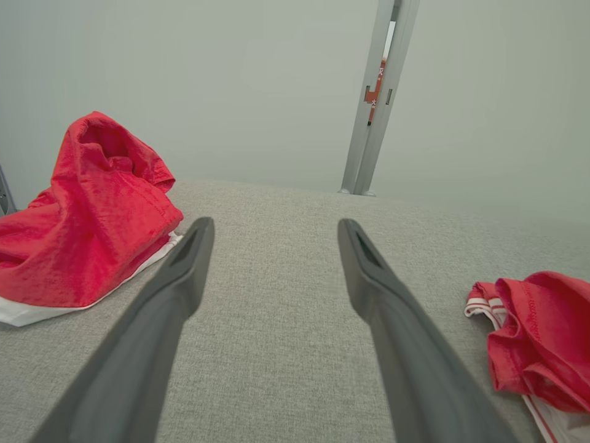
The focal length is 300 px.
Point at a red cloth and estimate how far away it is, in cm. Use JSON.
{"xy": [574, 346], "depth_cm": 18.8}
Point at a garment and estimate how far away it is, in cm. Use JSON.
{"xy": [55, 254], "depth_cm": 22.7}
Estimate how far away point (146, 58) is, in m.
0.681
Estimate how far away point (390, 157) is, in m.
0.761
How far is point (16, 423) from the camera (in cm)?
17.5
